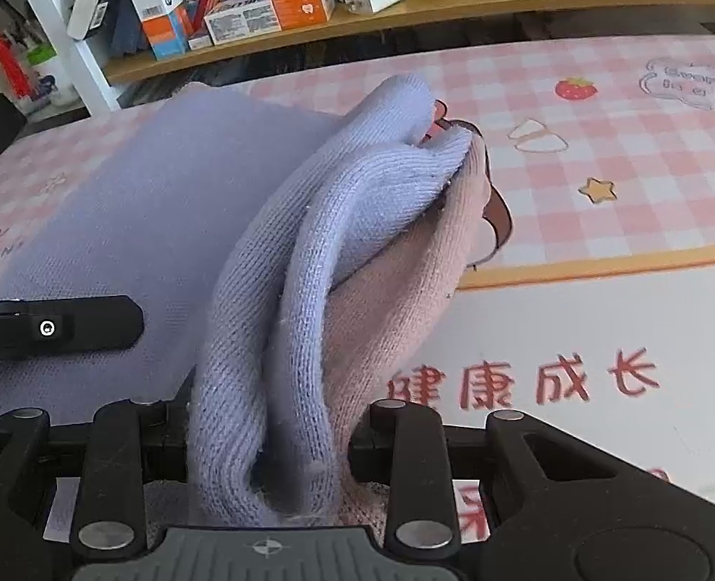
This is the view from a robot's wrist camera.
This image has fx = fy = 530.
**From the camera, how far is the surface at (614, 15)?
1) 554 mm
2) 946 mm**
1)

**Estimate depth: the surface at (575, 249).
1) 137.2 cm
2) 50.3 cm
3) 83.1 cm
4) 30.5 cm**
4)

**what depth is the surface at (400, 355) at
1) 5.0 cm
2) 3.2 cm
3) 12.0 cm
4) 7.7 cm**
3)

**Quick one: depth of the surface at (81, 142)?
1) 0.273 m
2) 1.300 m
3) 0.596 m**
3)

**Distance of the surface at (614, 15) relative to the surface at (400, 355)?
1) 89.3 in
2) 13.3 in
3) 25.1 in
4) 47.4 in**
3)

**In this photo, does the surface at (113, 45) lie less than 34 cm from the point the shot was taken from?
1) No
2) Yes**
1)

